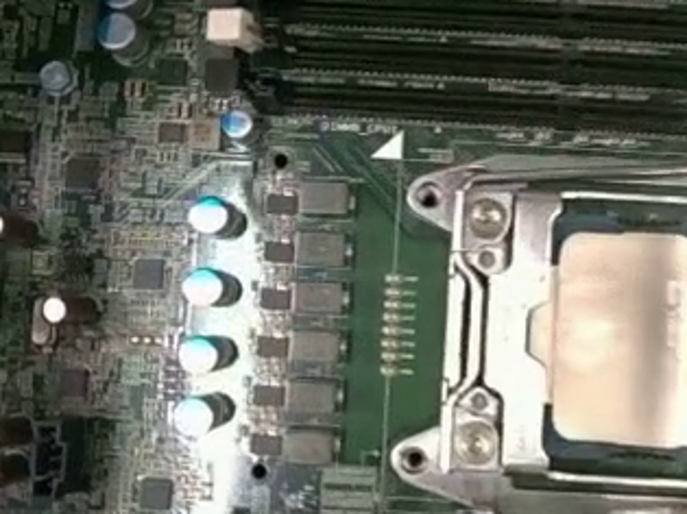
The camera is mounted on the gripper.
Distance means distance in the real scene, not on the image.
Input: Measure the spot at pixel (408, 266) to the spot at pixel (51, 53), straight line. Roughly is fine. Reply in plain English.
Output: Close to 9 cm.
Input: what is distance of the spot at pixel (131, 421) to the camera
Roughly is fine. Reply in plain English.
Output: The camera is 19 cm from the spot at pixel (131, 421).
Input: From where this photo was taken, how far away is the spot at pixel (408, 266)? Roughly is fine. Reply in plain English.
Output: The spot at pixel (408, 266) sits about 19 cm away.
Input: How far off is the spot at pixel (380, 194) from whoever took this picture? Roughly is fine. Reply in plain English.
Output: I'd say 19 cm.
Input: The spot at pixel (73, 303) is less than 10 cm from camera, true? Answer yes or no.
Output: no
Input: The spot at pixel (406, 42) and the spot at pixel (131, 421): distance? Roughly is fine. Reply in plain English.
Output: Estimated: 10 cm.
